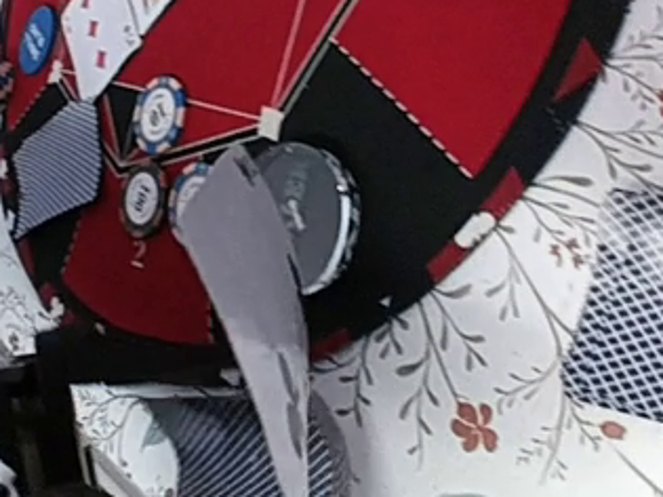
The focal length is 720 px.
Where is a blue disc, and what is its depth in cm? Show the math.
Position in the image: (38, 34)
Edges: (27, 73), (49, 7)
Apparent size = sqrt((49 - 27)**2 + (73 - 7)**2) = 70 px
Actual size ~ 4.7 cm
Depth = focal length * actual size / apparent size = 720 * 4.7 / 70 = 48.3 cm
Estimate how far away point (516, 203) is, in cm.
22.6
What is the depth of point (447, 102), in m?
0.25
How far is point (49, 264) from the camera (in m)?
0.41
